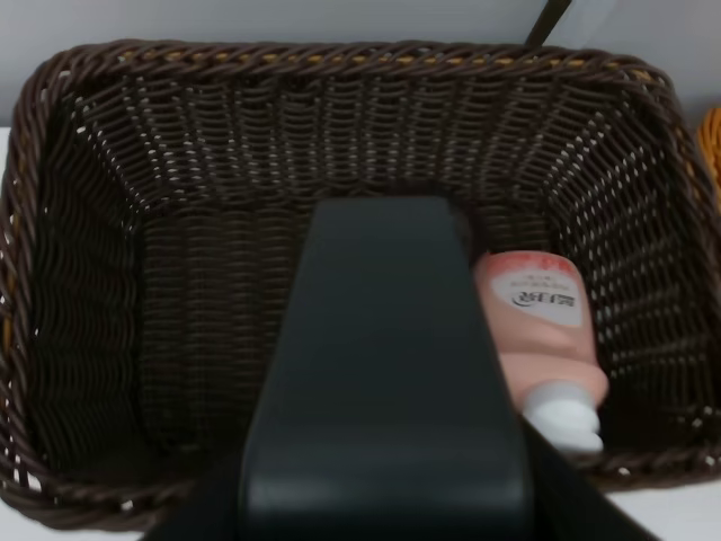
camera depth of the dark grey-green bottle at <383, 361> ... 9.5 centimeters.
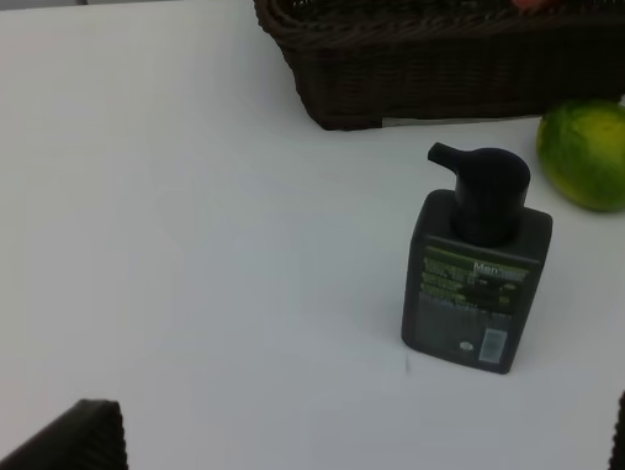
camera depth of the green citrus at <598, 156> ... 45.3 centimeters.
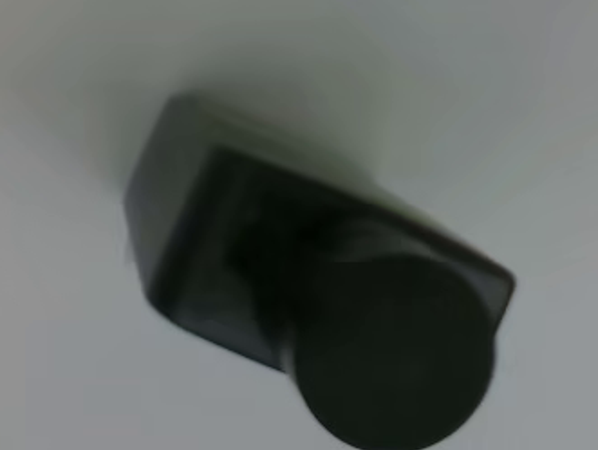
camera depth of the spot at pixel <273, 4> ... 27.4 centimeters.
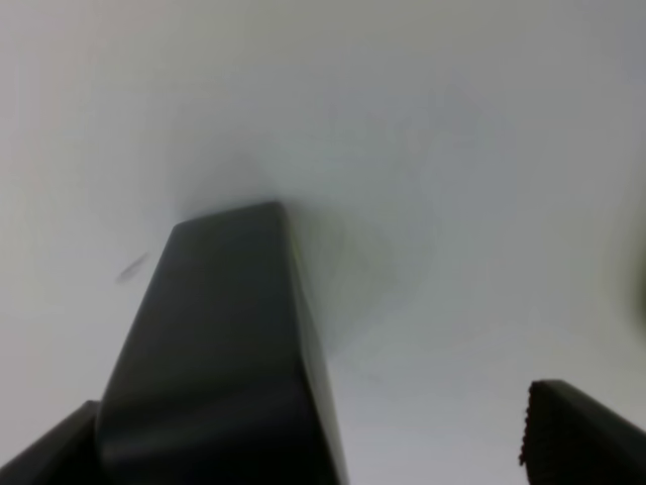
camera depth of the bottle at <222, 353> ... 9.4 centimeters.
